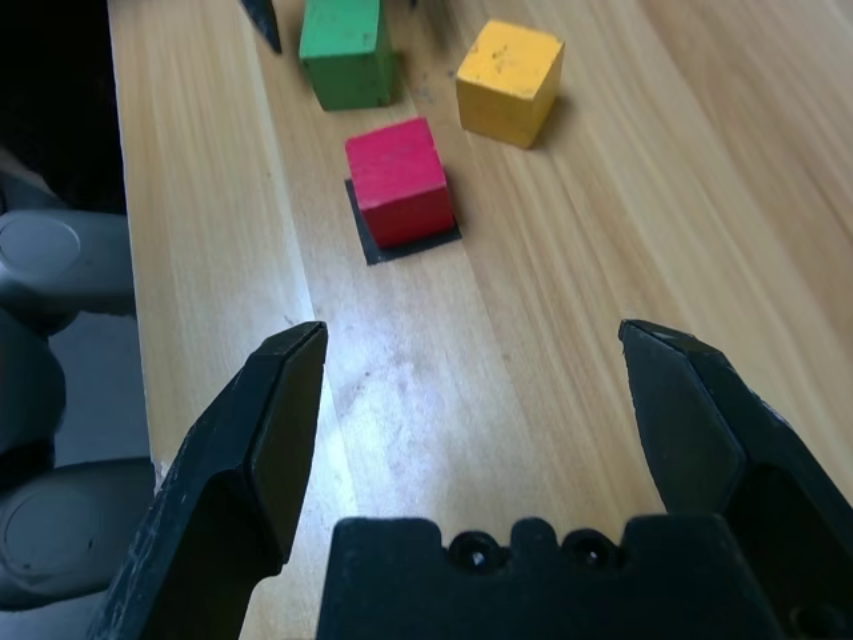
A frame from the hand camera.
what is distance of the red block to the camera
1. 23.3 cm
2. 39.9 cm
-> 1.
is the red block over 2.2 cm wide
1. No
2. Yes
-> 2.
